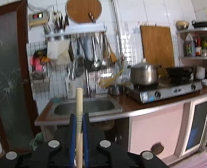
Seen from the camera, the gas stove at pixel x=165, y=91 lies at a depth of 39.2 inches.
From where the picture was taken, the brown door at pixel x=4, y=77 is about 48.4 inches away.
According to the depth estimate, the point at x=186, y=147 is 42.6 inches from the camera.
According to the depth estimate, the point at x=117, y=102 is 43.6 inches from the camera.
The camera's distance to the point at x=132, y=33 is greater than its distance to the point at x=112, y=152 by 52.4 inches.
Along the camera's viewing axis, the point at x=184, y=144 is 41.7 inches out.
